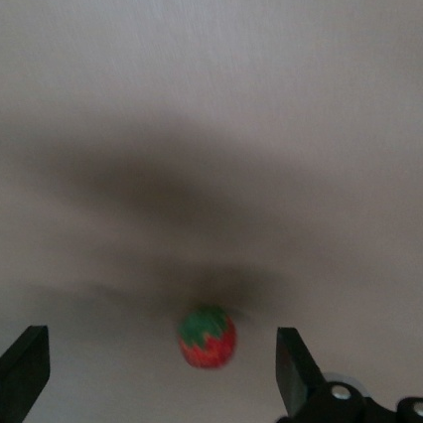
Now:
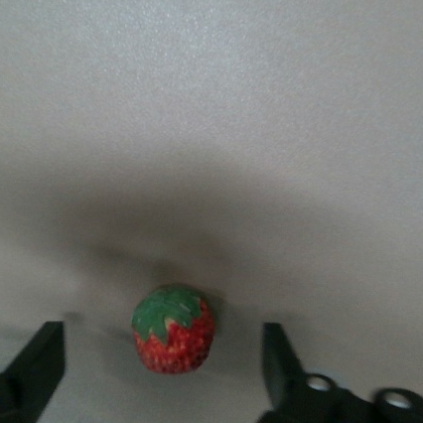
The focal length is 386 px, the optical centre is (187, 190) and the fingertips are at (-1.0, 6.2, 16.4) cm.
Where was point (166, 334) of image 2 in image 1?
[204, 344]
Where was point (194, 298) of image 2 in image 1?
[222, 316]
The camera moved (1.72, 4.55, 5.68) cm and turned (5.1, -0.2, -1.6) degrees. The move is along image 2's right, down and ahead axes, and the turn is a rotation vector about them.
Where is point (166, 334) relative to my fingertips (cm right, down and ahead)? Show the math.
Same point in image 1: (204, 344)
Lens distortion: small
Without the rotation = (204, 344) rotated by (-5.1, 0.2, 1.6) degrees = (201, 386)
Disparity in y = 386 - 334 = 52 px
Pixels from centre = 386 - 190 = 196 px
Depth = (focal length · move down - pixels from centre · move ahead) / disparity = (386 · 4.55 - 196 · 5.68) / 52 = (1756.3 - 1113.28) / 52 = 643.02 / 52 = 12.4 cm
Right of the camera = (x - centre x) · depth / focal length = (166 - 187) · 12.4 / 386 = -0.7 cm
Down from the camera = (y - centre y) · depth / focal length = (334 - 190) · 12.4 / 386 = 4.6 cm
From the fingertips = (right, down, depth) - fingertips = (-0.7, 4.6, 12.4) - (-1.0, 6.2, 16.4) = (0.3, -1.6, -4.0) cm
Would the fingertips close on that exact spot? no
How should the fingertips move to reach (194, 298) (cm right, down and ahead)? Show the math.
Same point in image 1: (222, 316)
Lens distortion: small
Without the rotation = (222, 316) rotated by (-5.1, 0.2, 1.6) degrees = (220, 356)
Disparity in y = 356 - 298 = 58 px
Pixels from centre = 356 - 190 = 166 px
Depth = (focal length · move down - pixels from centre · move ahead) / disparity = (386 · 4.55 - 166 · 5.68) / 58 = (1756.3 - 942.88) / 58 = 813.42 / 58 = 14.0 cm
Right of the camera = (x - centre x) · depth / focal length = (194 - 187) · 14.0 / 386 = 0.3 cm
Down from the camera = (y - centre y) · depth / focal length = (298 - 190) · 14.0 / 386 = 3.9 cm
From the fingertips = (right, down, depth) - fingertips = (0.3, 3.9, 14.0) - (-1.0, 6.2, 16.4) = (1.3, -2.3, -2.4) cm
Would the fingertips close on that exact spot? no
